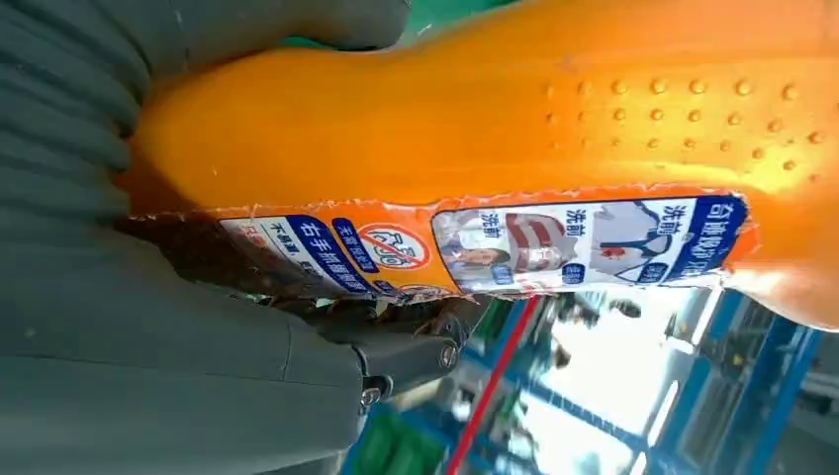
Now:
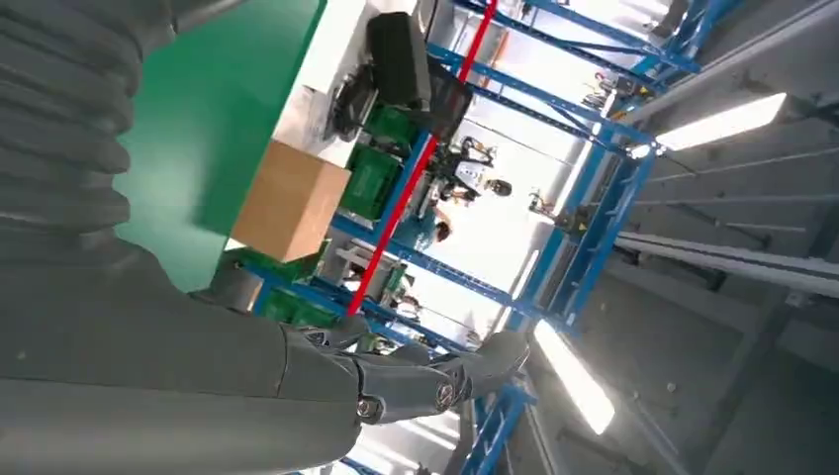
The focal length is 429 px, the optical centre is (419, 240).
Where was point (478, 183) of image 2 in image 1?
[601, 303]
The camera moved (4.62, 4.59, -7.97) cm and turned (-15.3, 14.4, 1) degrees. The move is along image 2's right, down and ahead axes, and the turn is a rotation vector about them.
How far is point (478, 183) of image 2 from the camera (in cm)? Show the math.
Same point in image 1: (601, 303)
Lens distortion: small
Without the rotation = (601, 303) rotated by (15.3, -14.4, -1) degrees = (483, 185)
Disparity in x = 483 − 478 = 5 px, too small to triangulate
Depth by eye ≈ 435.7 cm
